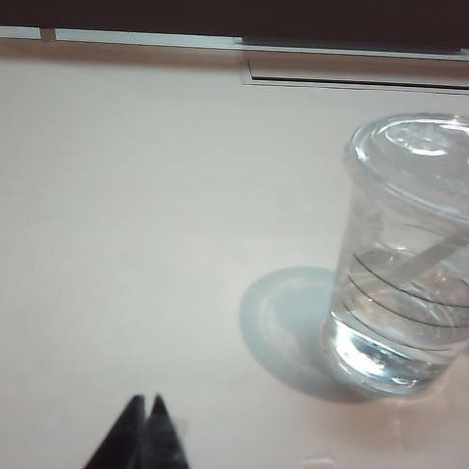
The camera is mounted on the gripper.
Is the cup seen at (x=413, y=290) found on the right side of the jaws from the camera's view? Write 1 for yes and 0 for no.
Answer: 1
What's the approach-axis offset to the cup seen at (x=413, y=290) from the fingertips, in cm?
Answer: roughly 8.7 cm
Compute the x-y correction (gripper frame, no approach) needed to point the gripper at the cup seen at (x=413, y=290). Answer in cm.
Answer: 10.1 cm right / 3.0 cm down
